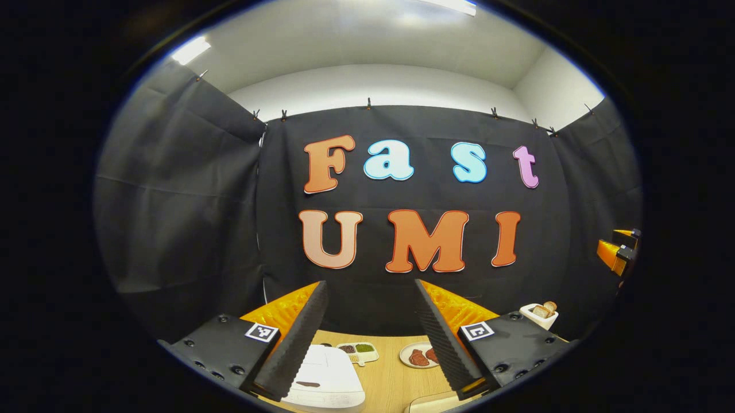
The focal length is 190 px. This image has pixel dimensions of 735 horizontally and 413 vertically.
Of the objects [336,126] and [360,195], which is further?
[336,126]

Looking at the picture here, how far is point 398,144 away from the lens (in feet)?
2.865

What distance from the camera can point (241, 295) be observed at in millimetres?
717

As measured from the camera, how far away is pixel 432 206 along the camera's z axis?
784 mm

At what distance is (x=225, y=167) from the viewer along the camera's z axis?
2.385 feet

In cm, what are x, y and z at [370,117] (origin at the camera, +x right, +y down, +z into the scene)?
(1.9, -59.9, 94.7)

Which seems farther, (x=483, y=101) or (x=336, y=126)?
(x=483, y=101)

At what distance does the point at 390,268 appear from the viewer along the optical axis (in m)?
0.773

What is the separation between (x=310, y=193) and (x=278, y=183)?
0.260 meters

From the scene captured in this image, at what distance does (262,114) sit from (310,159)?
81.6 cm

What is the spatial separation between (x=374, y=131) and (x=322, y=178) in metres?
0.403

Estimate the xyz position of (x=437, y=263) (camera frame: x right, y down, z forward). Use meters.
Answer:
(0.308, 0.273, 0.734)

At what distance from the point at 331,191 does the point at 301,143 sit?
1.423 ft

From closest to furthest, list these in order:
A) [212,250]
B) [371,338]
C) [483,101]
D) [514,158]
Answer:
[212,250], [371,338], [514,158], [483,101]

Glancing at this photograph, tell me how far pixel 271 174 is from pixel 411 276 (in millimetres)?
1014

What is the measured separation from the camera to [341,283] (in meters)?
0.819

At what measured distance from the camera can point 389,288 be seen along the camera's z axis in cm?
76.4

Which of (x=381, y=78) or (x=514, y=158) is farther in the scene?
(x=381, y=78)

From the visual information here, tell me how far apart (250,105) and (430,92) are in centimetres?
159.1

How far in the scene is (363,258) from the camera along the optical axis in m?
0.810

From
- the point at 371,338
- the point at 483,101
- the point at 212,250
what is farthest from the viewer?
the point at 483,101

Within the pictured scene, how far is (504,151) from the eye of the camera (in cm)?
75.9

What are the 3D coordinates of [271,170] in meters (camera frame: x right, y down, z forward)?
(-0.597, -0.269, 1.014)
